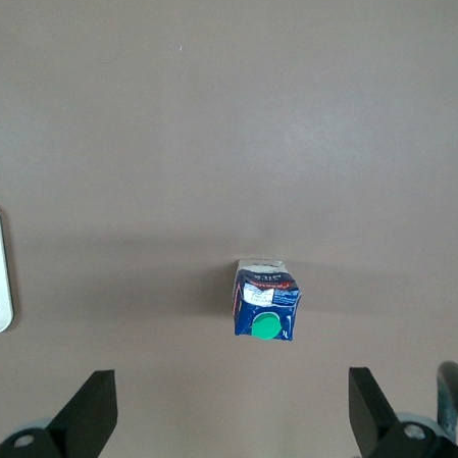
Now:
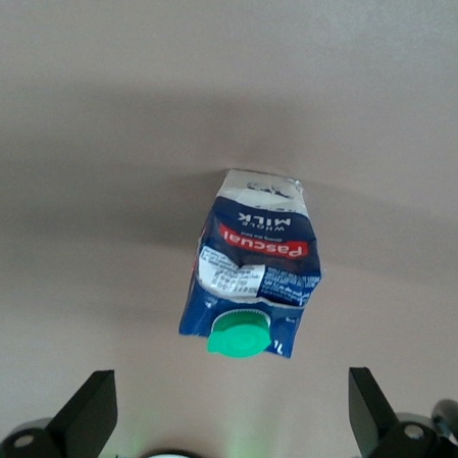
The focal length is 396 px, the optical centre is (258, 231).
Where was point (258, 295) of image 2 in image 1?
[272, 303]
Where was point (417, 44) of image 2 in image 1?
[331, 180]
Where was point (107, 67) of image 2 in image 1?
[165, 212]
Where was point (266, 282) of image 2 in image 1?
[275, 296]
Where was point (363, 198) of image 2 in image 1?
[320, 266]
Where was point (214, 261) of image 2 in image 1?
[251, 289]
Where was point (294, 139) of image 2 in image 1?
[274, 237]
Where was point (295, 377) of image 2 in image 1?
[300, 402]
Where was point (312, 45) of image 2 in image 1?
[277, 187]
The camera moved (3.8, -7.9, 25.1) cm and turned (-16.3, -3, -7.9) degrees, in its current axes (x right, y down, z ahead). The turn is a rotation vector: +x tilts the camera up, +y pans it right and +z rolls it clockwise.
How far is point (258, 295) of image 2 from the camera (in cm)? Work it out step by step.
Same point in image 1: (272, 303)
Lens distortion: small
Without the rotation = (272, 303) rotated by (16.3, 3, 7.9) degrees = (290, 192)
Disparity in y = 192 − 295 = -103 px
Pixels from centre = 192 − 231 = -39 px
Depth = (focal length × move down − pixels from centre × move ahead) / disparity = (396 × (-7.9) − (-39) × 25.1) / (-103) = (-3128.4 − (-978.9)) / (-103) = -2149.5 / (-103) = 20.9 cm
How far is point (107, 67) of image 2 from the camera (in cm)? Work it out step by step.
Same point in image 1: (165, 212)
Lens distortion: small
Without the rotation = (165, 212) rotated by (16.3, 3, 7.9) degrees = (193, 83)
Disparity in x = 193 − 107 = 86 px
Pixels from centre = 193 − 258 = -65 px
Depth = (focal length × move right − pixels from centre × move ahead) / disparity = (396 × 3.8 − (-65) × 25.1) / 86 = (1504.8 − (-1631.5)) / 86 = 3136.3 / 86 = 36.5 cm
